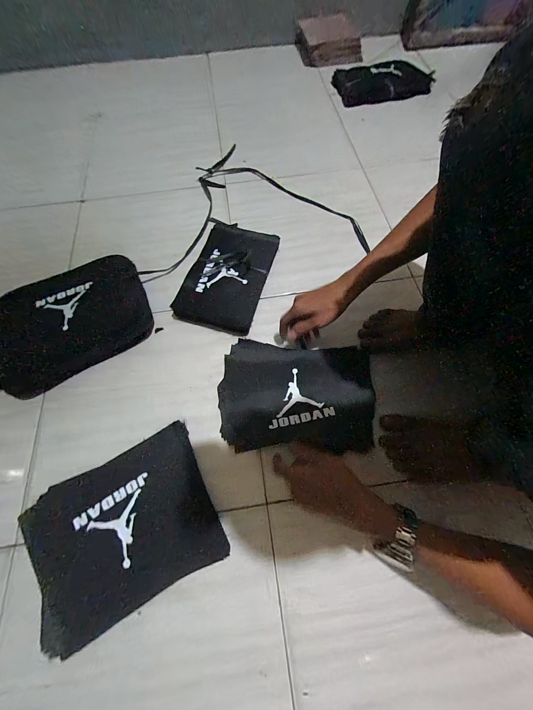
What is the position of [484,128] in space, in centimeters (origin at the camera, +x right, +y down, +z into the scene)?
(21.9, -22.9, 26.5)

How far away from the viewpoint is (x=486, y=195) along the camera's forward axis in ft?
1.015

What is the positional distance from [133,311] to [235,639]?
576 millimetres

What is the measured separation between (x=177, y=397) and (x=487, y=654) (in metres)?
0.585

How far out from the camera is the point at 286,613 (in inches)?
14.62

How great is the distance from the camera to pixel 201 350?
52.9 cm

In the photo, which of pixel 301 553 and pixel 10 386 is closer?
pixel 301 553

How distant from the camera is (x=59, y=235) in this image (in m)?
0.657

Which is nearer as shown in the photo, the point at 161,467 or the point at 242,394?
the point at 161,467

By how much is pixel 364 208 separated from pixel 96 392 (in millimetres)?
766

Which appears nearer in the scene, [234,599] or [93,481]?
[234,599]

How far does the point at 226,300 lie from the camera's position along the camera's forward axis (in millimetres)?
563

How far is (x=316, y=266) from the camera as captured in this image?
2.039ft

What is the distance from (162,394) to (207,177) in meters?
0.616

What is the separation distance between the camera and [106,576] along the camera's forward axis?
1.183ft

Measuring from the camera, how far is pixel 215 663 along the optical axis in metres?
0.353

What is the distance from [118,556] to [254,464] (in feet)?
0.739

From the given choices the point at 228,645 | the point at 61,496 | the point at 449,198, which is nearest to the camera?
the point at 449,198

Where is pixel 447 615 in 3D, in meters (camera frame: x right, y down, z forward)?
(0.254, 0.366, 0.369)

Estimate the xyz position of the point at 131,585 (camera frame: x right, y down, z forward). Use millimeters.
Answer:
(-184, 314, 358)

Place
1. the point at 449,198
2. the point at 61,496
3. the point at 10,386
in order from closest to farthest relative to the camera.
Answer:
1. the point at 449,198
2. the point at 61,496
3. the point at 10,386

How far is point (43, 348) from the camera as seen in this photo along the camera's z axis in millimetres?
507

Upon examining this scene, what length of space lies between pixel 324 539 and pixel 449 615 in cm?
19.1
